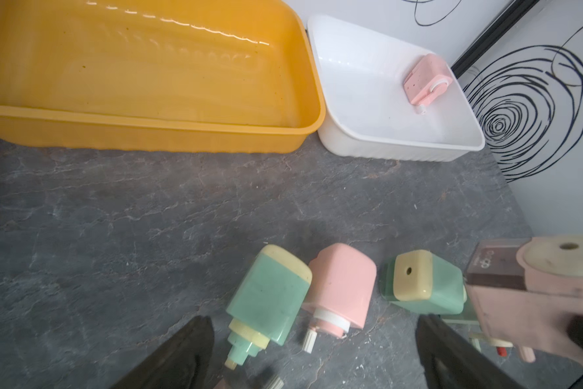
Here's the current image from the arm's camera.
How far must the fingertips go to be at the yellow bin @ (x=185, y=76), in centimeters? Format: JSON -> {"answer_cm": 35.7}
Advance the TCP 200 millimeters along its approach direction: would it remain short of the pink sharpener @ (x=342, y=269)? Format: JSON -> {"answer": false}
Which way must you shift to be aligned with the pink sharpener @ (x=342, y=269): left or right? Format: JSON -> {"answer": "right"}
